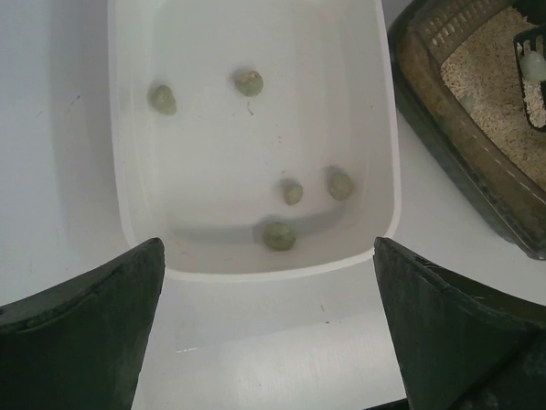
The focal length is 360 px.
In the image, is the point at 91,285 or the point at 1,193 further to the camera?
the point at 1,193

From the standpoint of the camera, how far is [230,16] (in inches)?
16.81

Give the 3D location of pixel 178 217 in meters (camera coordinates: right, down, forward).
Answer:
(-0.106, 0.014, 0.403)

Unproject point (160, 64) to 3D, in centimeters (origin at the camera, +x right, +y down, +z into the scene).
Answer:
(-13.1, -16.3, 41.0)

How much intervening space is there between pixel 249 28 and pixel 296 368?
409mm

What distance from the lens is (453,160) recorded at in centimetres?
40.9

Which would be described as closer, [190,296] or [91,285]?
[91,285]

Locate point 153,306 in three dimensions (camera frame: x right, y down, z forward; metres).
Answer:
(-0.046, 0.039, 0.136)

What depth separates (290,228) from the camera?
40.7 cm

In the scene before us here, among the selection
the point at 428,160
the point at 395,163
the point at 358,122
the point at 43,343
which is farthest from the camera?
the point at 428,160

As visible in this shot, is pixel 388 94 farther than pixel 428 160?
No

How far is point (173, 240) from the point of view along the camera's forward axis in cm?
39.8

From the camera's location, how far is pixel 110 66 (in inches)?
12.95

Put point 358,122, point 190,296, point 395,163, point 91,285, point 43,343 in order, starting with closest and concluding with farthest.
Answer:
point 43,343, point 91,285, point 395,163, point 190,296, point 358,122

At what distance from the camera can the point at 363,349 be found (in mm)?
429

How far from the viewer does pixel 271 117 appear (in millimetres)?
427

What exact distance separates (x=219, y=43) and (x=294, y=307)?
12.82 inches

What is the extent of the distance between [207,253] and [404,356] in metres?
0.308

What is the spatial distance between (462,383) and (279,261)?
306 mm

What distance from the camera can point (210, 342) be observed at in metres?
0.401

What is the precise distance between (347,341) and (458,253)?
18.5cm

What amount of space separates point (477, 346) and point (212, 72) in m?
0.408

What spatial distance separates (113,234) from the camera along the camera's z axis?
1.283ft
